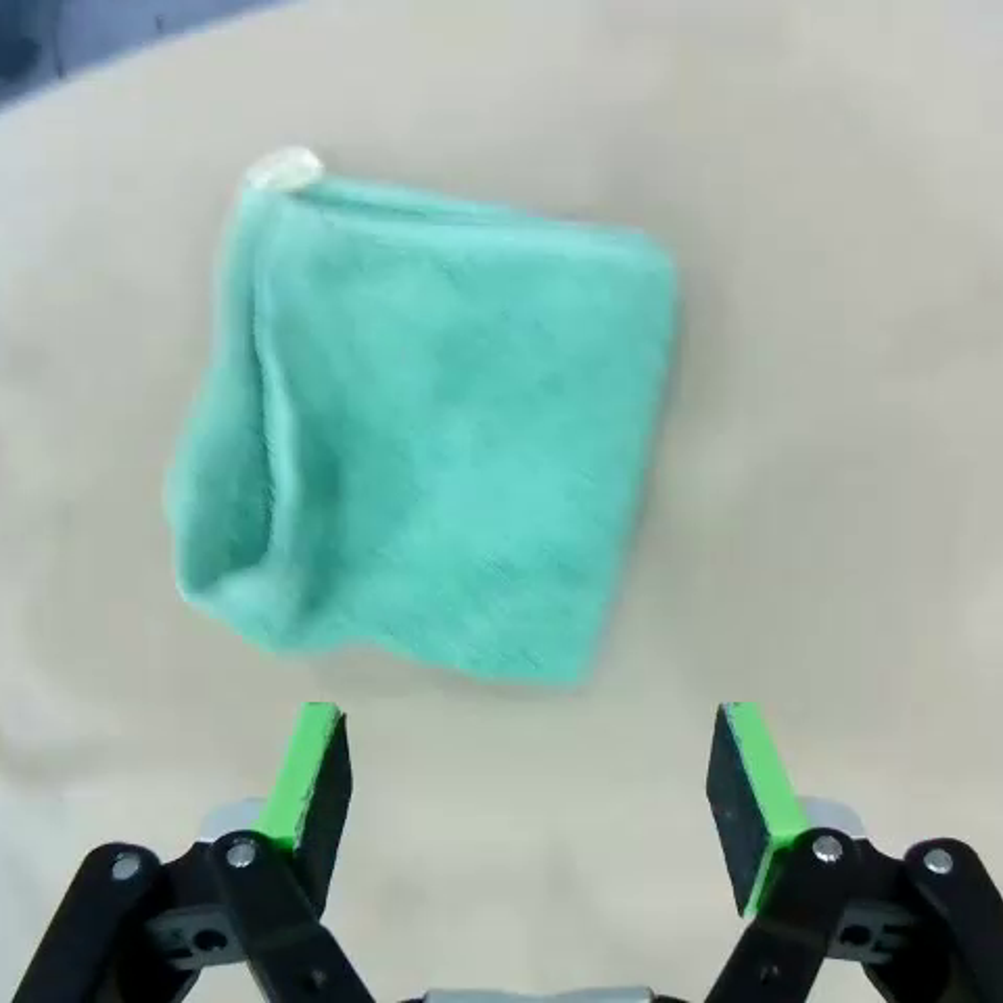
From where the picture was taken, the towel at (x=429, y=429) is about 28 cm away.
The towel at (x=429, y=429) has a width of 17 cm.
